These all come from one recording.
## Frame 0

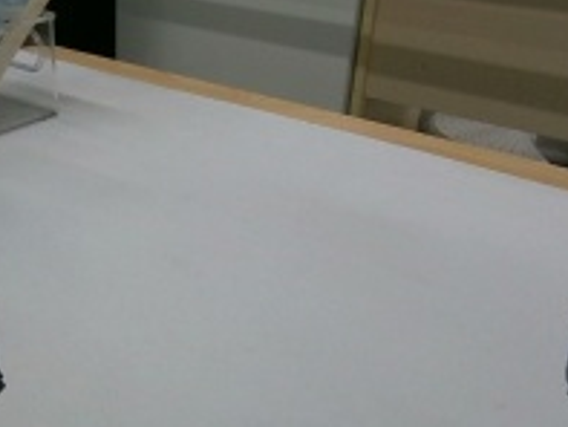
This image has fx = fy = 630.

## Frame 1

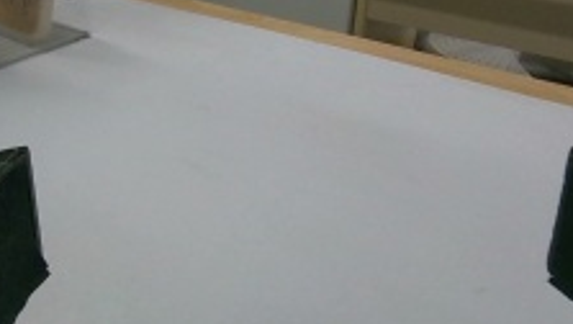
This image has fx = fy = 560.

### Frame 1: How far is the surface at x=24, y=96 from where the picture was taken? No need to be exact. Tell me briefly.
The surface at x=24, y=96 sits about 356 millimeters away.

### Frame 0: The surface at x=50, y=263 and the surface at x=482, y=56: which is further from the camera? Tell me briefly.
The surface at x=482, y=56 is further away.

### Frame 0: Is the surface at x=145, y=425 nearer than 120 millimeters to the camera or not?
No.

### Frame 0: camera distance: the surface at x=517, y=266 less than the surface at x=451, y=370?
No.

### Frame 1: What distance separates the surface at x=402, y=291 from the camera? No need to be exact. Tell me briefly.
About 233 millimeters.

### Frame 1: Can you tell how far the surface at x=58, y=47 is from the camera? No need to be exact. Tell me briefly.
The camera is 434 millimeters from the surface at x=58, y=47.

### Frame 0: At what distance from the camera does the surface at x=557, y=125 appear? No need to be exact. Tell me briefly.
About 1427 millimeters.

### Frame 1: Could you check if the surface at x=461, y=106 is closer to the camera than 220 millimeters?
No.

